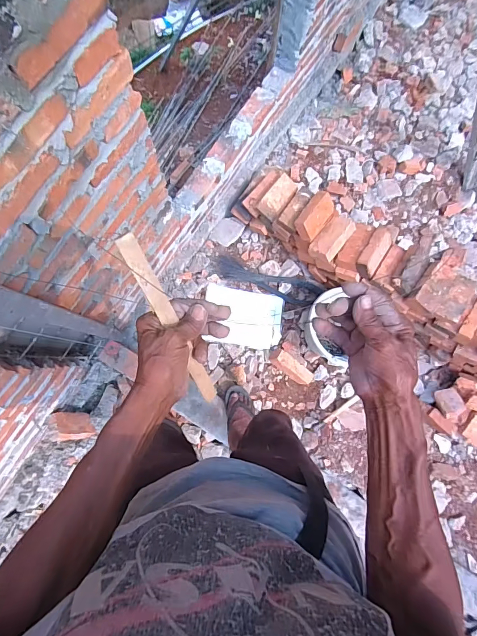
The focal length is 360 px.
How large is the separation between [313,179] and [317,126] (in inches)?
9.14

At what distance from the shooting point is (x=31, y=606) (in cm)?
29.5

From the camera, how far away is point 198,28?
2.275 metres

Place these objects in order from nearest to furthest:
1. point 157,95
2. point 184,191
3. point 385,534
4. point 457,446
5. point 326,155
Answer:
point 385,534, point 184,191, point 457,446, point 326,155, point 157,95

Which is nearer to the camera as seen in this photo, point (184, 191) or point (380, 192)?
point (184, 191)

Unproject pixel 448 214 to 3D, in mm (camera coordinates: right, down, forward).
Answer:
(855, -420, 1469)

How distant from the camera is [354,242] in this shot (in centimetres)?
118.5

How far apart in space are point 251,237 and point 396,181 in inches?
25.10

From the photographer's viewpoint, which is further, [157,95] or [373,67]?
[157,95]

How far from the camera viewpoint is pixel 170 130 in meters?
1.989

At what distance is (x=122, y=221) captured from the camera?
815mm

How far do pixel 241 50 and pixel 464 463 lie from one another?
244.0 cm

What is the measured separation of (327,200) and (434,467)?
104.8 centimetres

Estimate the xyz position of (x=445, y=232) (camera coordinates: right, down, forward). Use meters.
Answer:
(0.837, -0.346, 1.459)

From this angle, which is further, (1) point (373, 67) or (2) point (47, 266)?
(1) point (373, 67)

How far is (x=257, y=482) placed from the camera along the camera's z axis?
19.39 inches

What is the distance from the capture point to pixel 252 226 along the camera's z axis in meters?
1.371

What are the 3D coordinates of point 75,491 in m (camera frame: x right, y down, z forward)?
(-0.151, 0.161, 0.335)

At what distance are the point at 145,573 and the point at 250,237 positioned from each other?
4.230 ft

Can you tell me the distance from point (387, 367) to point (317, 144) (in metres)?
1.378

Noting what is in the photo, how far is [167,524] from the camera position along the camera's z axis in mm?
314

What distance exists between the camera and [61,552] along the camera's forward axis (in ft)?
1.037

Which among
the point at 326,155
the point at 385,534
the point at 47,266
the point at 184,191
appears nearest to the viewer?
the point at 385,534
